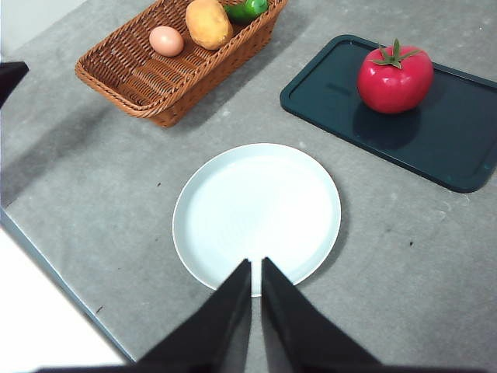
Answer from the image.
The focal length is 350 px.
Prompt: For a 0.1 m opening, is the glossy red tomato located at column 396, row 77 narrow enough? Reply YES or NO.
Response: YES

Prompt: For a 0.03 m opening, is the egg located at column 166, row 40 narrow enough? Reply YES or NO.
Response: NO

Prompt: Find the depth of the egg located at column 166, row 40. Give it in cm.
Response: ~52.9 cm

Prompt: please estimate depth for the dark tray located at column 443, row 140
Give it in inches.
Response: ~15.8 in

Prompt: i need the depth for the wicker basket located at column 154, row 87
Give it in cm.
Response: ~53.5 cm

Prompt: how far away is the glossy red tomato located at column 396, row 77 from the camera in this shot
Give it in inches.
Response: ~15.1 in

